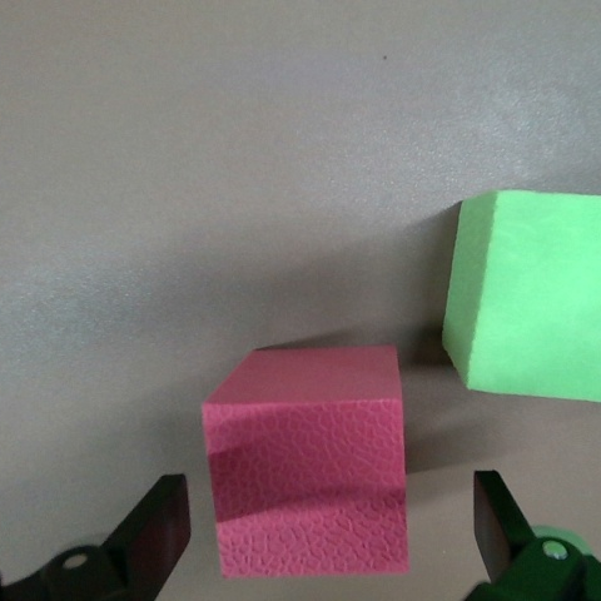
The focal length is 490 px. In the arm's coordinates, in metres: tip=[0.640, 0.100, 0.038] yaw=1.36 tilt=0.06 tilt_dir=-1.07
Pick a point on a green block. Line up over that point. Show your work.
Green block: pixel (575, 297)
Going straight down, the gripper lands at: (332, 478)
Error right in the image ≈ 0.072 m
Error up in the image ≈ 0.064 m
Image right, in the arm's axes = (cos(yaw), sin(yaw)) = (cos(1.36), sin(1.36)) = (0.209, 0.978)
Image up, in the arm's axes = (-sin(yaw), cos(yaw)) = (-0.978, 0.209)
Move = error right · image right + error up · image up = 0.072 · (0.209, 0.978) + 0.064 · (-0.978, 0.209) = (-0.048, 0.084) m
Goal = tip + move = (0.640, 0.100) + (-0.048, 0.084) = (0.592, 0.184) m
Length of the move = √((-0.048)² + 0.084²) = 0.097 m
Lined up before the move (within 0.02 m)? 0.097 ≥ 0.02, so no
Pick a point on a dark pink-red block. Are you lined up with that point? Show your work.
Dark pink-red block: pixel (308, 466)
Going straight down, the gripper lands at: (332, 478)
Error right in the image ≈ -0.004 m
Error up in the image ≈ 0.017 m
Image right, in the arm's axes = (cos(yaw), sin(yaw)) = (cos(1.36), sin(1.36)) = (0.209, 0.978)
Image up, in the arm's axes = (-sin(yaw), cos(yaw)) = (-0.978, 0.209)
Move = error right · image right + error up · image up = -0.004 · (0.209, 0.978) + 0.017 · (-0.978, 0.209) = (-0.017, 0.000) m
Goal = tip + move = (0.640, 0.100) + (-0.017, 0.000) = (0.623, 0.100) m
Length of the move = √((-0.017)² + 0.000²) = 0.017 m
Lined up (within 0.02 m)? 0.017 < 0.02, so yes
